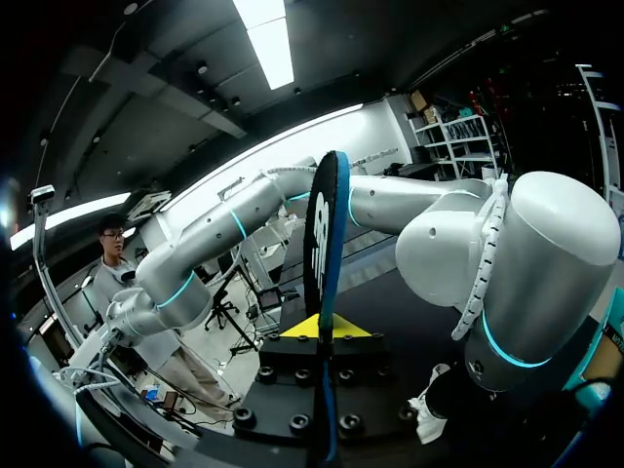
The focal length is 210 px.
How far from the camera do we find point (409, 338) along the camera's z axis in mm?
544

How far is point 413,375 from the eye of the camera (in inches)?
16.52

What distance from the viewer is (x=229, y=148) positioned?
4.237 meters

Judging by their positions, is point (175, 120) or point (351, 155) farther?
point (351, 155)

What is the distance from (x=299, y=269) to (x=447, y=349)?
1.102 metres

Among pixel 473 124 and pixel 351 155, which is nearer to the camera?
pixel 473 124

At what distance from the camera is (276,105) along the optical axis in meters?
4.020

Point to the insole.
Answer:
(324, 235)

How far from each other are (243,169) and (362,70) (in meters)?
3.748

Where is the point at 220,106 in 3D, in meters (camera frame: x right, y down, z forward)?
(-1.783, -2.240, 2.568)

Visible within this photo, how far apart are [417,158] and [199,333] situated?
5.409 m

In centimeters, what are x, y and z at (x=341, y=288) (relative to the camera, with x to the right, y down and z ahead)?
(7.2, 23.4, 97.9)

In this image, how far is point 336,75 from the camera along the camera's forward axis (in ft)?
11.645

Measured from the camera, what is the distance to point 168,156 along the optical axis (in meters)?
3.401

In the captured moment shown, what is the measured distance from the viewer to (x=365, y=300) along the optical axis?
820mm

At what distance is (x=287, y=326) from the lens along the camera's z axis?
2.849ft

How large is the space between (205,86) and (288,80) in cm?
143.9
